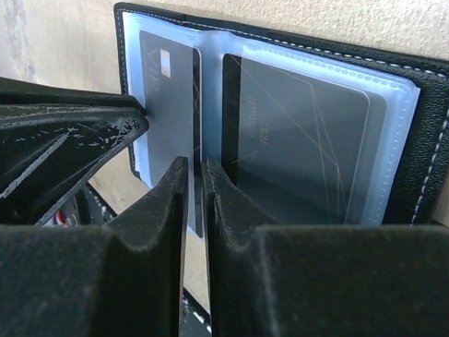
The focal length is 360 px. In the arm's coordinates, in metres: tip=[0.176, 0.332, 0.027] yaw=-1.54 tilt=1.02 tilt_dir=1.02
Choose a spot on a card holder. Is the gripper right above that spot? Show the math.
Card holder: at (444, 84)
Going straight down, the gripper lands at: (224, 153)
Gap right in the picture ≈ 0.078 m
Gap up in the picture ≈ 0.051 m
Picture right, in the arm's axes = (cos(yaw), sin(yaw)) = (cos(-1.54), sin(-1.54)) = (0.031, -1.000)
Picture up, in the arm's axes = (-sin(yaw), cos(yaw)) = (1.000, 0.031)
Move = gap right · picture right + gap up · picture up = 0.078 · (0.031, -1.000) + 0.051 · (1.000, 0.031) = (0.053, -0.076) m
Goal = tip + move = (0.176, 0.332) + (0.053, -0.076) = (0.229, 0.256) m
Distance to move = √(0.053² + (-0.076)²) = 0.093 m
Lined up (within 0.02 m)? 0.093 ≥ 0.02, so no
